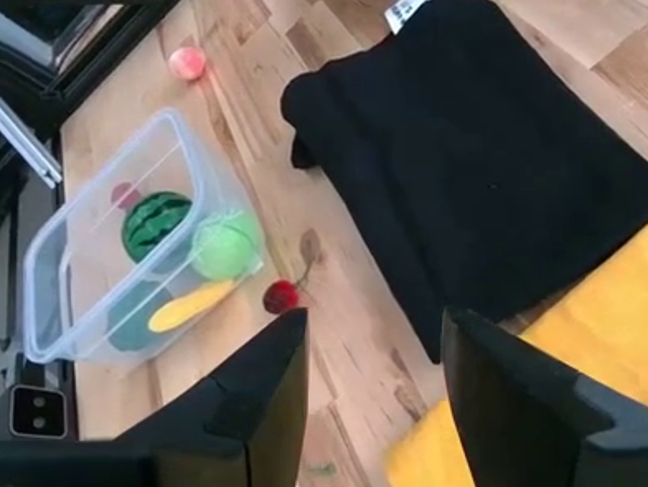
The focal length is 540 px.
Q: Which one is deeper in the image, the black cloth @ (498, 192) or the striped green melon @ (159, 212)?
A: The striped green melon is more distant.
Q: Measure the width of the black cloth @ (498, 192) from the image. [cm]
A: Around 13.9 centimetres across.
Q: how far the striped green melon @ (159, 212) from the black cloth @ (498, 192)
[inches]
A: 9.2 inches or so.
